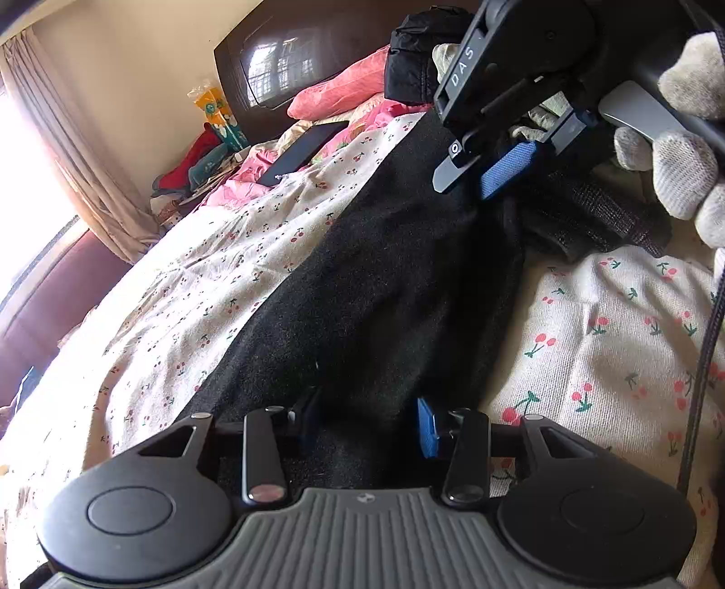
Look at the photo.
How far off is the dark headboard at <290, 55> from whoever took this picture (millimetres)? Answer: 884
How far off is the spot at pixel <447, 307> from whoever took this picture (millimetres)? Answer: 167
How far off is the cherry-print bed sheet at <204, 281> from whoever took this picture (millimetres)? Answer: 419
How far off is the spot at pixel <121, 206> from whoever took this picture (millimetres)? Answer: 1495
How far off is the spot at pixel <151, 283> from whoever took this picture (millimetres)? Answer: 491
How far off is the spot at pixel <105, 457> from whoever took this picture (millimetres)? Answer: 232
